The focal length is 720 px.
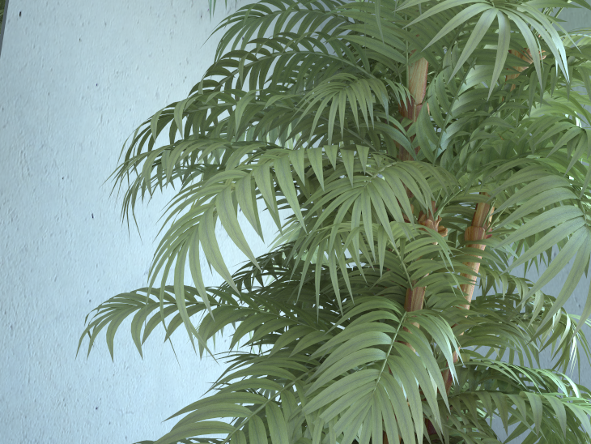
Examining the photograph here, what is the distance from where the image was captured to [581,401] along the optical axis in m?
1.00

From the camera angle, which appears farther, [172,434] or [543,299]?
[543,299]

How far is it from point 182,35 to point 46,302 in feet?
2.64

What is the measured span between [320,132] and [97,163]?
0.98 m

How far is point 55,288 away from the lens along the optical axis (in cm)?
182

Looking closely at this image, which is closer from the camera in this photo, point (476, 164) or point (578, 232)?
point (578, 232)

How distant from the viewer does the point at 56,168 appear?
5.86ft

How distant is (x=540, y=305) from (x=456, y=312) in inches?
7.6

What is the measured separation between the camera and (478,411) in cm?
123

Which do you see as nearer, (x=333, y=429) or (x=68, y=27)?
(x=333, y=429)

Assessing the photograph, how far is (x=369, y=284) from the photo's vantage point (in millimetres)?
1035

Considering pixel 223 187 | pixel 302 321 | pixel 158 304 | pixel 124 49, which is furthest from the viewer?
pixel 124 49

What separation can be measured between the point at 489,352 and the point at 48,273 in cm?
108

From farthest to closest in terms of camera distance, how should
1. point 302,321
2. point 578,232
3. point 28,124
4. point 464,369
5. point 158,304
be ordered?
point 28,124 > point 302,321 > point 464,369 > point 158,304 > point 578,232

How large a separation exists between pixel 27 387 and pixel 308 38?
122 centimetres

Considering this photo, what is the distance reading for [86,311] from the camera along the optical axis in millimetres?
1876

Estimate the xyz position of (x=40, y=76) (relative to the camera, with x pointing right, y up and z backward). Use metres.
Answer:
(-0.63, 0.36, -1.74)

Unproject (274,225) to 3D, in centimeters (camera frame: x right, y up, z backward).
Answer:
(-6, -1, -222)

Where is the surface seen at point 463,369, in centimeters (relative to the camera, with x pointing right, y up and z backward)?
(25, -22, -109)

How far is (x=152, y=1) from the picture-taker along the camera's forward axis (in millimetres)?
1894

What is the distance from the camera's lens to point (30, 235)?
177 centimetres

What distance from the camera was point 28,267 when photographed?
1.77 meters

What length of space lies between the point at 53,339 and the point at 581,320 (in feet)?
4.85
